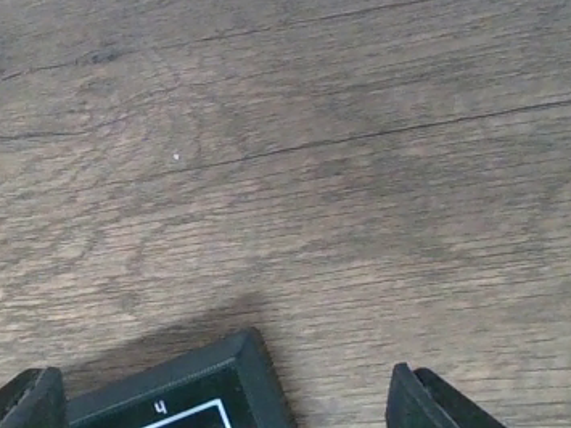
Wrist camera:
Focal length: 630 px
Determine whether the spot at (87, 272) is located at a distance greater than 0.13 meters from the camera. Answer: yes
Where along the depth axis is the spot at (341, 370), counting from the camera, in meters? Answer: 0.185 meters
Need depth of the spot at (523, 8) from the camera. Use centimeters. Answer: 19.1 centimeters
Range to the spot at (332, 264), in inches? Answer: 7.4 inches
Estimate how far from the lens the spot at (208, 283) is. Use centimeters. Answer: 19.2 centimeters
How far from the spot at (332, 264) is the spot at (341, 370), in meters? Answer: 0.030 meters
